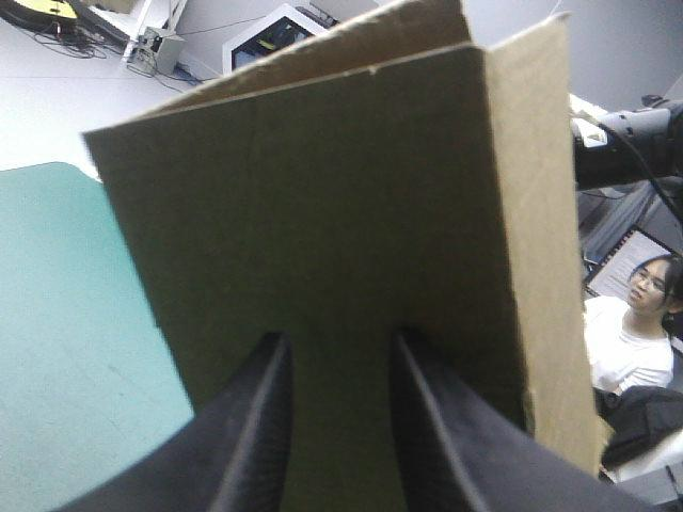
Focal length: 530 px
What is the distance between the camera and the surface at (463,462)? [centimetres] It's roughly 6.8 centimeters from the lens.
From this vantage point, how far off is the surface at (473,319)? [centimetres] The surface at (473,319) sits about 10.7 centimeters away.
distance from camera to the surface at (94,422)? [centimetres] The depth is 46.9 centimeters.
